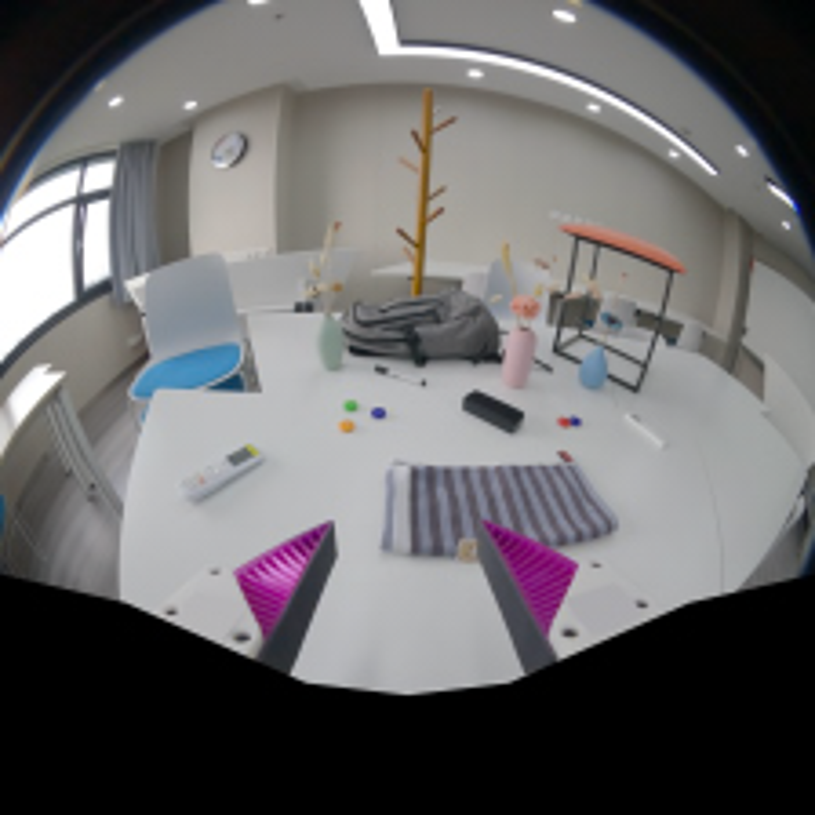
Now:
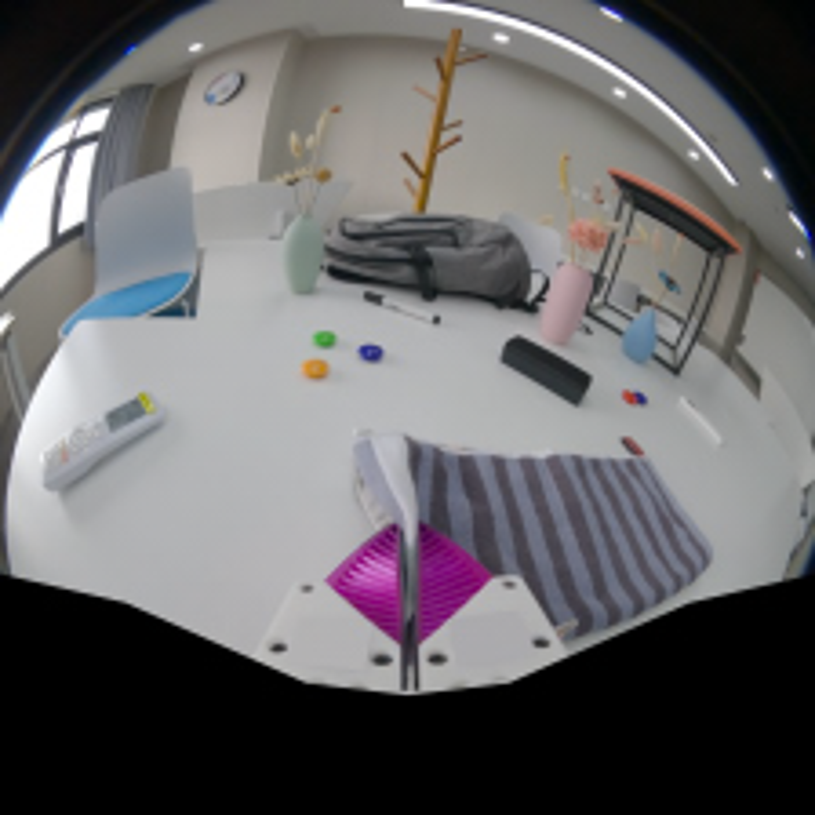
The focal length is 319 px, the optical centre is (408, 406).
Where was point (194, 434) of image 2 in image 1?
[285, 466]
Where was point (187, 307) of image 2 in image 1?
[245, 378]
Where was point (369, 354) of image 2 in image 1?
[379, 414]
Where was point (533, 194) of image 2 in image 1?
[526, 227]
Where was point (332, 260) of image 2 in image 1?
[351, 341]
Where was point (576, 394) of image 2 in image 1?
[510, 427]
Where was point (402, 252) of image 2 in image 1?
[398, 334]
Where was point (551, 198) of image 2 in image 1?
[543, 228]
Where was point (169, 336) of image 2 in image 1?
[248, 407]
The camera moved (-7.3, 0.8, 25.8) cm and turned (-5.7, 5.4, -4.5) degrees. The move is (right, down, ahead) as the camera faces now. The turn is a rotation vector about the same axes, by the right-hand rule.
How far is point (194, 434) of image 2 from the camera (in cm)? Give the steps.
In image 1: (285, 466)
Lens distortion: too large to triangulate
Depth by eye ~ 23.2 cm
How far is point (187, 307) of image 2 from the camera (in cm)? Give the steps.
In image 1: (245, 378)
Lens distortion: too large to triangulate
Depth by eye ~ 57.9 cm
